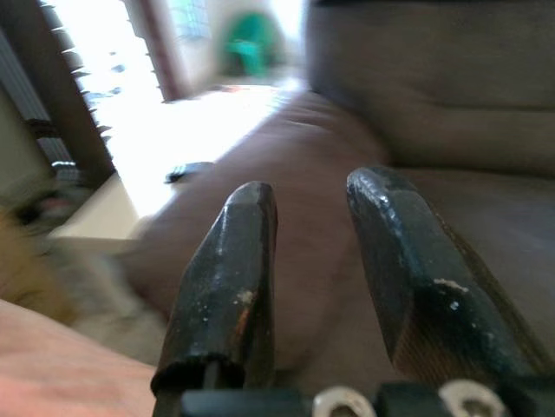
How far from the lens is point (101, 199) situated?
0.92 meters

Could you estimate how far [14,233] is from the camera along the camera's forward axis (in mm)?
855

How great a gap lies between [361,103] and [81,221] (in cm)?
70.5

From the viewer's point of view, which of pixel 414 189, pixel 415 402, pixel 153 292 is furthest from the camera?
pixel 153 292

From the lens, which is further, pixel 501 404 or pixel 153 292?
pixel 153 292

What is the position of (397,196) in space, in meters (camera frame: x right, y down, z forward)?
(0.026, -0.001, 0.072)

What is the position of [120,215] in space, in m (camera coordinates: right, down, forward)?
(-0.368, 0.034, 0.842)

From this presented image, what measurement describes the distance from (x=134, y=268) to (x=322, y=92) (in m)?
0.56

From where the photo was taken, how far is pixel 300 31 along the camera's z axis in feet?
2.54

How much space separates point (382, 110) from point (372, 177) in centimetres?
71.3

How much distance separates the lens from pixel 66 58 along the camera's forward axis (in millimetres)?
853

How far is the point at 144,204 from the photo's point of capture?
34.26 inches

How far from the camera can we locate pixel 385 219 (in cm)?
6.9

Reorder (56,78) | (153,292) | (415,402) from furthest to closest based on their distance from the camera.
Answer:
(56,78), (153,292), (415,402)

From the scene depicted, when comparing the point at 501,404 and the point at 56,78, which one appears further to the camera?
the point at 56,78

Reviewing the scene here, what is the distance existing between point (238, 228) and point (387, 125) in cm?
74.2

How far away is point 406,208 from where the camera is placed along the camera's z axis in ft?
0.23

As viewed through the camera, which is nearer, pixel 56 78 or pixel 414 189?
pixel 414 189

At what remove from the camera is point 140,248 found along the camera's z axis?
1.382 feet

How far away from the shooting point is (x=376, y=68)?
2.378ft

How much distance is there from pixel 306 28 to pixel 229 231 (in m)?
0.80

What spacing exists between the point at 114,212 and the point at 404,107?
713 millimetres

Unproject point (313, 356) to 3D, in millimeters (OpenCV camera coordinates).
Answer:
(44, 173, 387)
